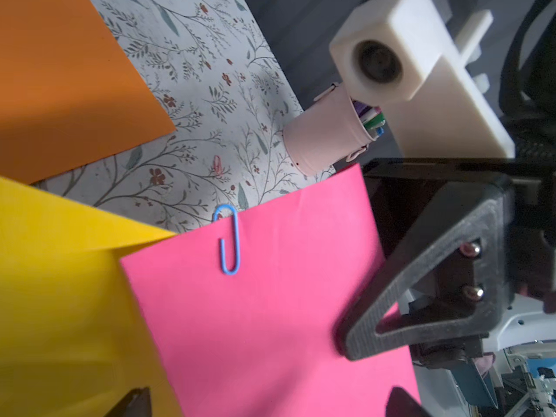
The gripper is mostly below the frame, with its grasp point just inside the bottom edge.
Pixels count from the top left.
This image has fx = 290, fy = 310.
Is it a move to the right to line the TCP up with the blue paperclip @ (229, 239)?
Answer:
no
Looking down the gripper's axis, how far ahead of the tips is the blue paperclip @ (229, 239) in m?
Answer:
0.025 meters
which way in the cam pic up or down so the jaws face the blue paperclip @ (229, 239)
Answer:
up
